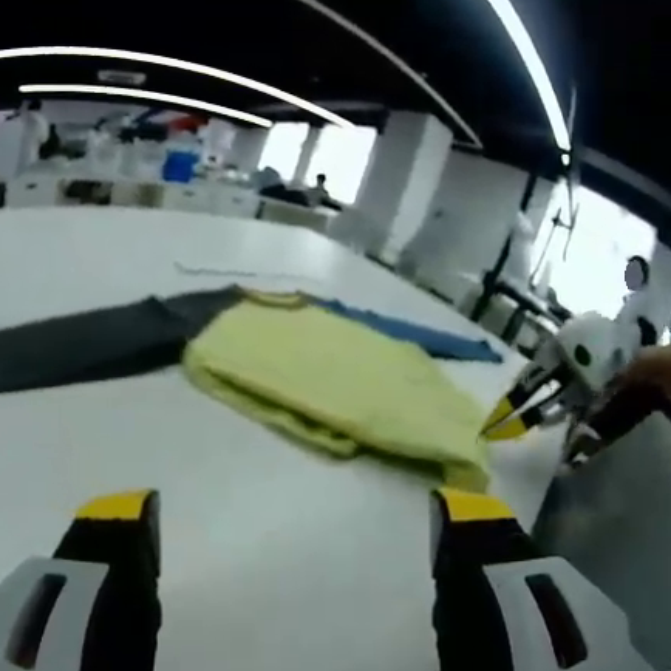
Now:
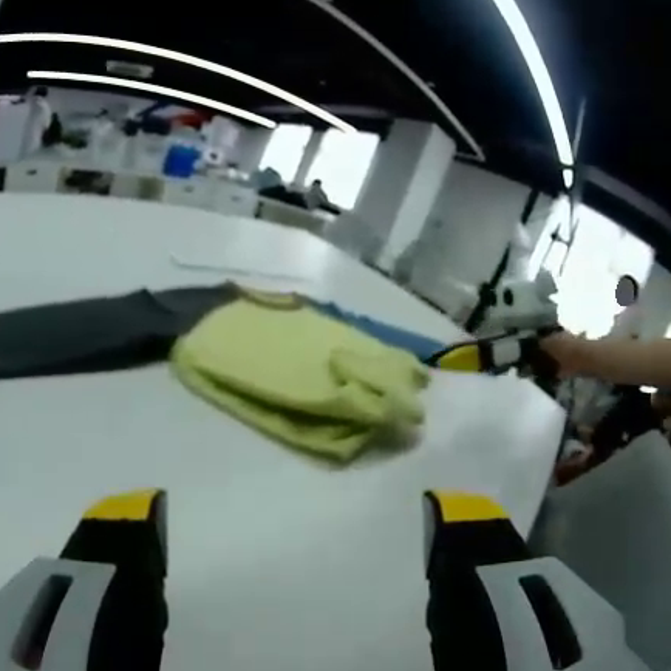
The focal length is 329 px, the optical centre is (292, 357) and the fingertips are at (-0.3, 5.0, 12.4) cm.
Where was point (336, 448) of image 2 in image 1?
[346, 444]
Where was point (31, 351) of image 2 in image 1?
[45, 363]
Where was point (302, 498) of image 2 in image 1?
[313, 494]
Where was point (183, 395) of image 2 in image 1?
[194, 397]
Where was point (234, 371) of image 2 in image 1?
[243, 372]
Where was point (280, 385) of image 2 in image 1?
[288, 384]
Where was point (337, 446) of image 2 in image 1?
[347, 442]
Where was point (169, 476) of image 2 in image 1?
[175, 477]
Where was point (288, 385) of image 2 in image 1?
[296, 384]
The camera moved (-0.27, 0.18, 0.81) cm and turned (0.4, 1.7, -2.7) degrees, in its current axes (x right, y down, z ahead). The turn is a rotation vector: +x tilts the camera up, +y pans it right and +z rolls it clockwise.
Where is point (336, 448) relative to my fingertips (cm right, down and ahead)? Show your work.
Same point in image 1: (346, 444)
Lens distortion: small
Without the rotation = (346, 444) rotated by (-0.4, -1.7, 2.7) degrees = (332, 448)
Disparity in x = 332 - 336 = -4 px, too small to triangulate
Depth ≈ 24.6 cm
Right of the camera ≈ 3.4 cm
Down from the camera ≈ 7.0 cm
Offset = (right, down, depth) - fingertips = (3.4, 7.0, 24.6) - (-0.3, 5.0, 12.4) = (3.7, 2.0, 12.2) cm
Between the fingers? no
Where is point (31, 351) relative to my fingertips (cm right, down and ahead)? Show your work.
Same point in image 1: (45, 363)
Lens distortion: too large to triangulate
Depth ≈ 21.6 cm
Right of the camera ≈ -22.4 cm
Down from the camera ≈ -0.5 cm
Offset = (right, down, depth) - fingertips = (-22.4, -0.5, 21.6) - (-0.3, 5.0, 12.4) = (-22.1, -5.5, 9.2) cm
Between the fingers? no
